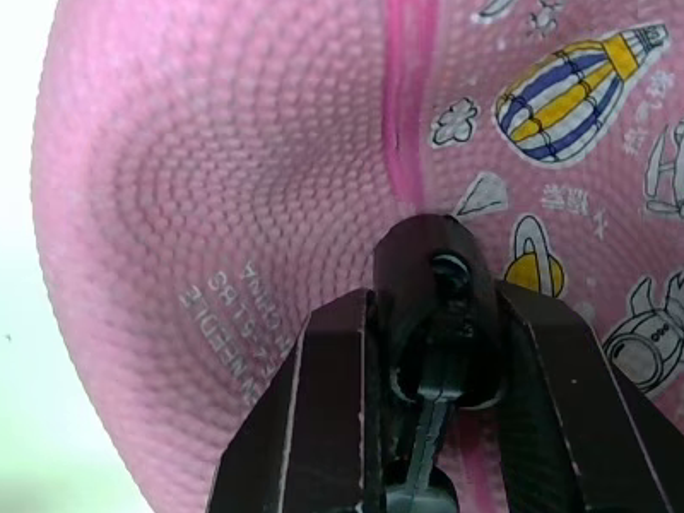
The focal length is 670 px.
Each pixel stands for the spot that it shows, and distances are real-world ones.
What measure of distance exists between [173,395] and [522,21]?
0.063 m

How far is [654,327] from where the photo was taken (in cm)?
9.0

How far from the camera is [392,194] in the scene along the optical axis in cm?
9.6

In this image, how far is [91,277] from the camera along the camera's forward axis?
83 mm

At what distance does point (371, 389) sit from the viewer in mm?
73

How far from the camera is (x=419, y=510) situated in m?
0.088

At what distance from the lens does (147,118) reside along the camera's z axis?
2.93 inches

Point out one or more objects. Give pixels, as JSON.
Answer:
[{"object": "needle", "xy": [436, 298]}]

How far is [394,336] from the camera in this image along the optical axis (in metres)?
0.081

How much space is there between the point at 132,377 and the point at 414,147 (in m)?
0.047

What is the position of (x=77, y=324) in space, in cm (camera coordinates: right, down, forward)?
(-3.2, 0.8, 8.3)

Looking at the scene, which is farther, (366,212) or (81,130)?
(366,212)

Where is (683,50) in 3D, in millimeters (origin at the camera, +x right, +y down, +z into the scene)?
(41, -25, 80)

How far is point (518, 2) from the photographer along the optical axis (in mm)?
77

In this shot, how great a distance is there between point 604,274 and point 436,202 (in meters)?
0.026

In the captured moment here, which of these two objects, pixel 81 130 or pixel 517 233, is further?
pixel 517 233

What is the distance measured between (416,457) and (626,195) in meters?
0.045
